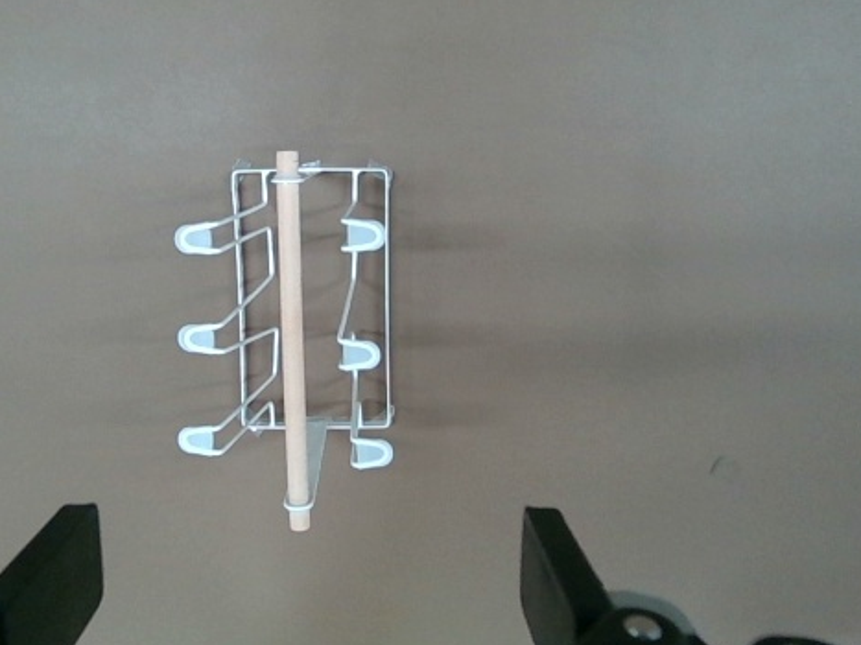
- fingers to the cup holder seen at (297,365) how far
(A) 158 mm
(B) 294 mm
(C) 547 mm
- B
